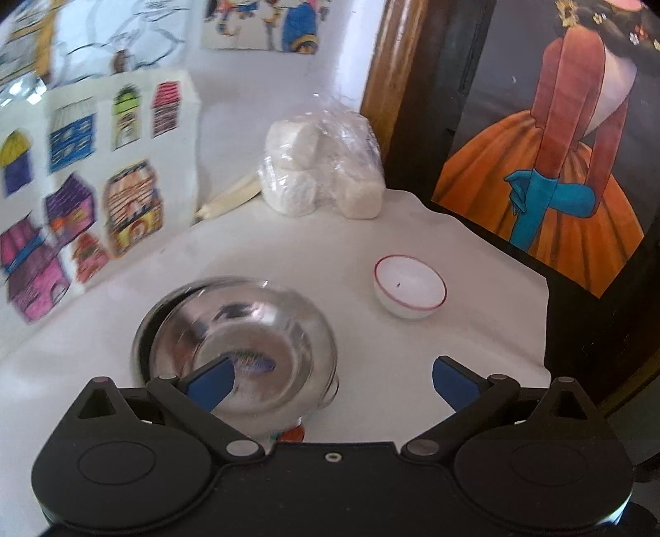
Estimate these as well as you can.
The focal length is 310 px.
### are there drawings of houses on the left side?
Yes, there are colorful house drawings on the left.

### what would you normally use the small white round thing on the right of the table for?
holding food or liquid

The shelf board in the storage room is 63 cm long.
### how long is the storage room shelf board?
The storage room shelf board is 63 cm long.

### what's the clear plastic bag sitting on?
The plastic bag is on the white-covered table.

### How far is point (110, 88) from where the picture was taken? [m]
Around 0.186 m.

